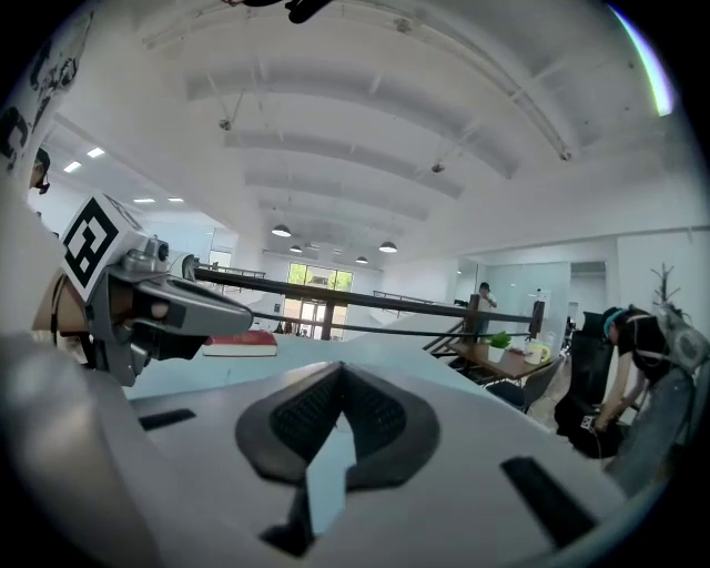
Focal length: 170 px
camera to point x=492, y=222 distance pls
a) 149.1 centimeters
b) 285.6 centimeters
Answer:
b) 285.6 centimeters
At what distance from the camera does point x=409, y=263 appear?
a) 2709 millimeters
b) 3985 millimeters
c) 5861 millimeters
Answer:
c) 5861 millimeters
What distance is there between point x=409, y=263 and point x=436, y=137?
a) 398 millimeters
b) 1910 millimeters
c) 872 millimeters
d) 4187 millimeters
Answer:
d) 4187 millimeters
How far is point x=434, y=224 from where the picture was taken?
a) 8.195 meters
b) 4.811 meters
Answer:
b) 4.811 meters
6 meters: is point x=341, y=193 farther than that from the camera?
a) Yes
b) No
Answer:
b) No
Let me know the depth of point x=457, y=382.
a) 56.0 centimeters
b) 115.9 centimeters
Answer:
a) 56.0 centimeters
